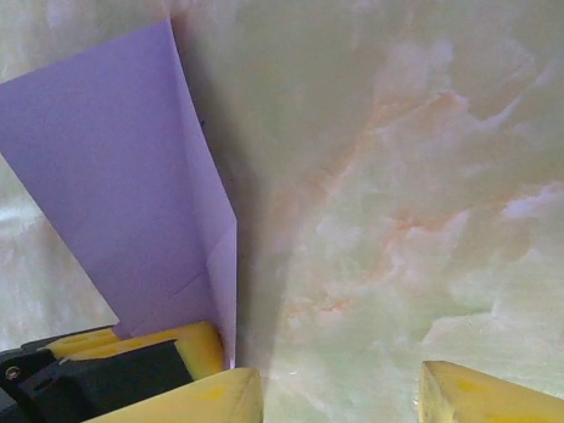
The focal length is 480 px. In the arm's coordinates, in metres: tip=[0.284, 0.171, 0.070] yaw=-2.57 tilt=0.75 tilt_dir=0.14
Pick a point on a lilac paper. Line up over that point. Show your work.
Lilac paper: pixel (99, 133)
Spot straight below the gripper: (467, 302)
Offset right in the picture: about -0.139 m
Offset up in the picture: about 0.052 m
Picture right, in the arm's axes = (cos(yaw), sin(yaw)) = (cos(-2.57), sin(-2.57)) = (-0.841, -0.541)
Picture up, in the arm's axes = (-sin(yaw), cos(yaw)) = (0.541, -0.841)
Move = offset right * picture right + offset up * picture up = -0.139 * (-0.841, -0.541) + 0.052 * (0.541, -0.841) = (0.145, 0.031) m
Goal = tip + move = (0.284, 0.171) + (0.145, 0.031) = (0.429, 0.202) m
Length of the move = sqrt(0.145^2 + 0.031^2) = 0.148 m
Lined up before moving (within 0.02 m)? 0.148 >= 0.02, so no
